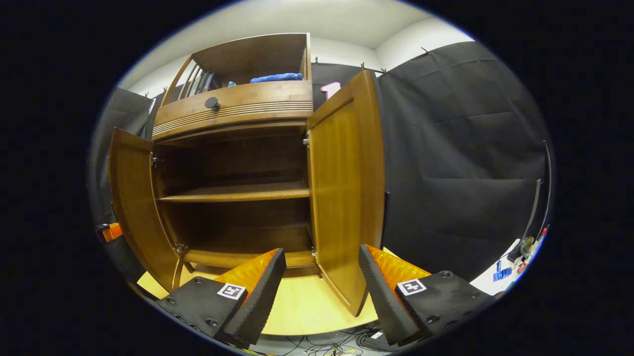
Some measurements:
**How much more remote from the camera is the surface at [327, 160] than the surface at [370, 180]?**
0.126 m

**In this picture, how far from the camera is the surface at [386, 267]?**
0.095 m

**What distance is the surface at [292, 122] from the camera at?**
0.382 m

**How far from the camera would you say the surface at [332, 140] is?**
0.276 m

